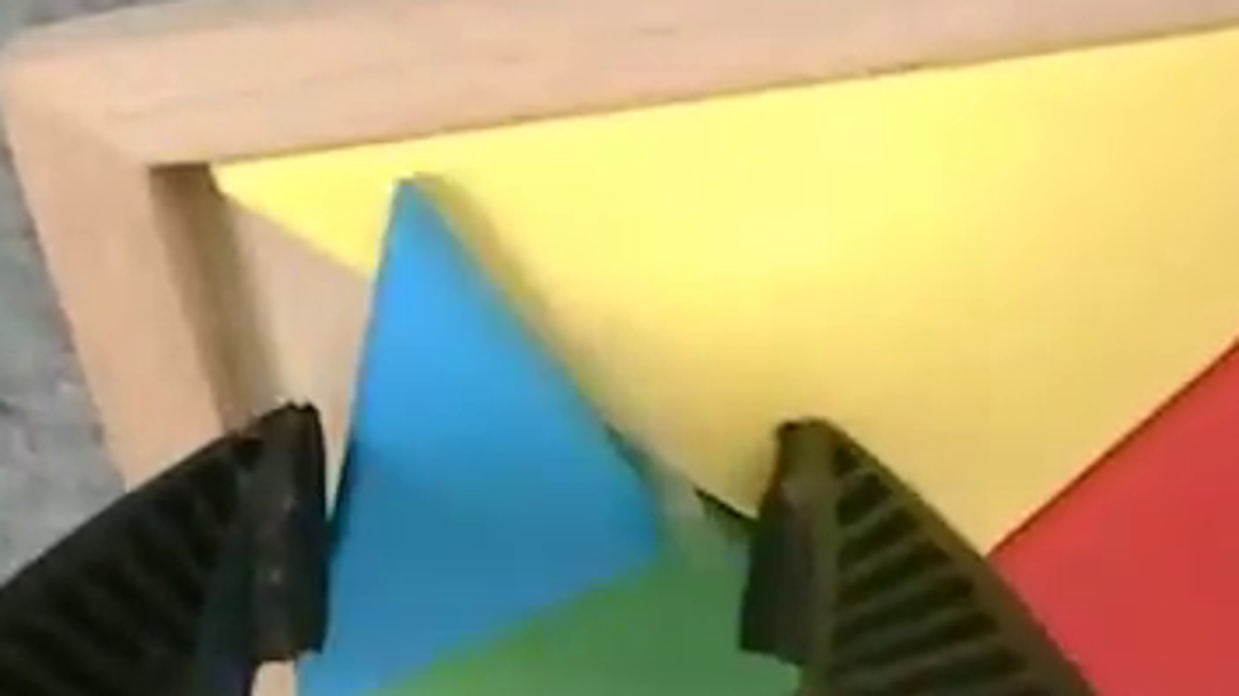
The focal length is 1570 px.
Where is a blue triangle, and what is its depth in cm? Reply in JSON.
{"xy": [449, 463], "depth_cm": 11.9}
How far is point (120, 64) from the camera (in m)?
0.112
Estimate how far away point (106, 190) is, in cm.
11.7
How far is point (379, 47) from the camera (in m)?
0.111
